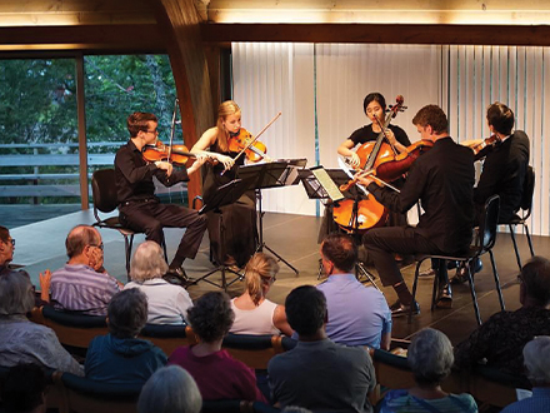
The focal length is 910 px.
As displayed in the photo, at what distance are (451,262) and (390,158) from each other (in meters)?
1.02

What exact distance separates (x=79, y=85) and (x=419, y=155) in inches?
231

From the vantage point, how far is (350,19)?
9.73 metres

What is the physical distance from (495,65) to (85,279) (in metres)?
5.56

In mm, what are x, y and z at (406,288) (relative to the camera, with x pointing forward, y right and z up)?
(6148, 896, -556)

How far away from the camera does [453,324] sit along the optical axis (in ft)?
19.3

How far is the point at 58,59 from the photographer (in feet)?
36.1

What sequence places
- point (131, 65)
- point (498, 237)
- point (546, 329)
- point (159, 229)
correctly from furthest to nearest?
point (131, 65)
point (498, 237)
point (159, 229)
point (546, 329)

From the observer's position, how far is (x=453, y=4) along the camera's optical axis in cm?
920

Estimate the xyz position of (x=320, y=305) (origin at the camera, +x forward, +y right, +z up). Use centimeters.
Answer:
(358, 18, -39)

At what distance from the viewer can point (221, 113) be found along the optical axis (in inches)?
292

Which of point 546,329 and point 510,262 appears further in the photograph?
point 510,262

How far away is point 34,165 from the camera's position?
1129 centimetres

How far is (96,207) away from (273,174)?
157 centimetres

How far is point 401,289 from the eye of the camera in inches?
241

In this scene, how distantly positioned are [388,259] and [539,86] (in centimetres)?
357

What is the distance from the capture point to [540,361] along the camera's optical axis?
319 cm

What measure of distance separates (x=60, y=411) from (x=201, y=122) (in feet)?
21.4

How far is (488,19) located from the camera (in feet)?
29.6

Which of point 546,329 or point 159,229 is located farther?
point 159,229

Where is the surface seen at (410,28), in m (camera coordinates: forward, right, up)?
(9.08, 1.37, 1.79)

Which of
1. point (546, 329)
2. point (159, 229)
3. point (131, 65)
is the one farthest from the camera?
point (131, 65)
